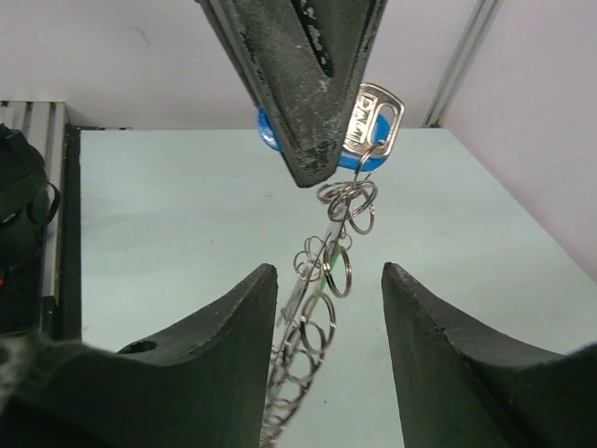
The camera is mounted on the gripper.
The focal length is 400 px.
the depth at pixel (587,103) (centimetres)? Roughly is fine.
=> 59 centimetres
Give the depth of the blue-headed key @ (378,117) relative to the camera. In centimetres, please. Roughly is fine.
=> 14 centimetres
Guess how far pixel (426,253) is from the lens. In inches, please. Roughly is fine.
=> 22 inches
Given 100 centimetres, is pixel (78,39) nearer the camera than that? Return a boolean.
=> true
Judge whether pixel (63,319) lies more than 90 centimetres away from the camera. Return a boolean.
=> false
